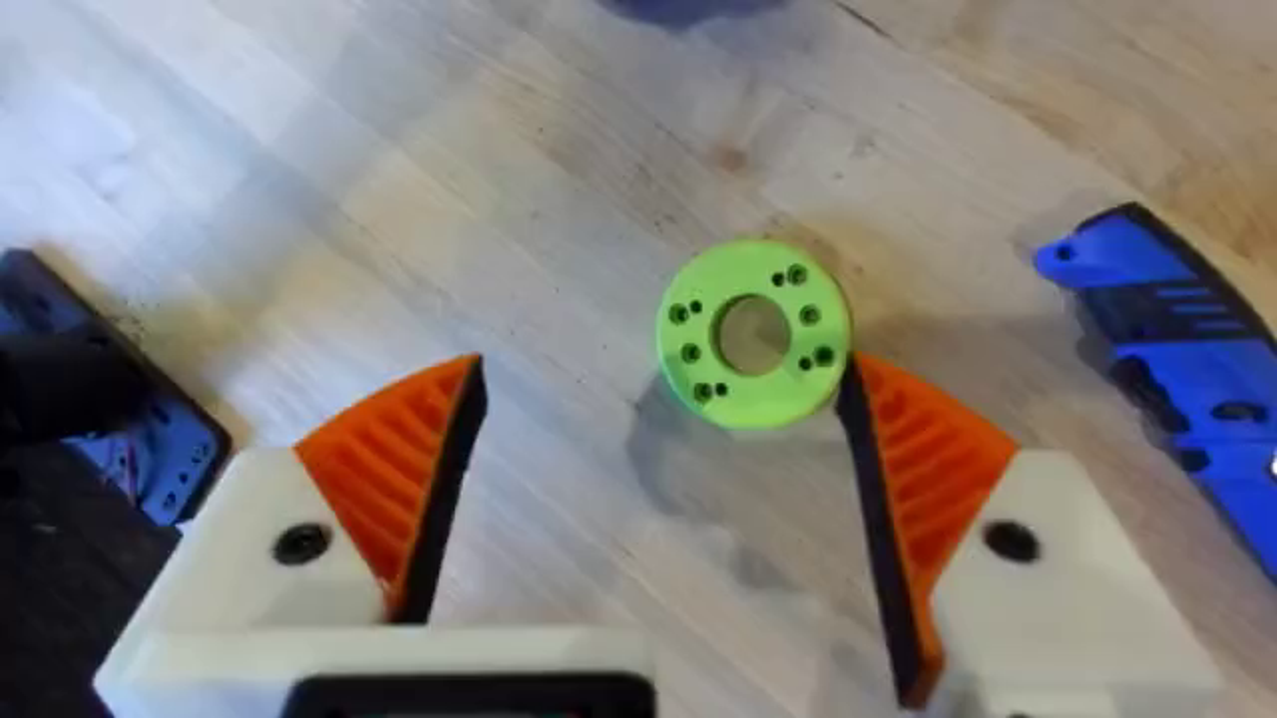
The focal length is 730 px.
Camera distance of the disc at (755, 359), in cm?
34.9
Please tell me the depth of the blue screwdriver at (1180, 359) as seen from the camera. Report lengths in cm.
28.1
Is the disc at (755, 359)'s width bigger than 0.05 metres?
Yes
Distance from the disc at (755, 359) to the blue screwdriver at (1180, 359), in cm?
16.8
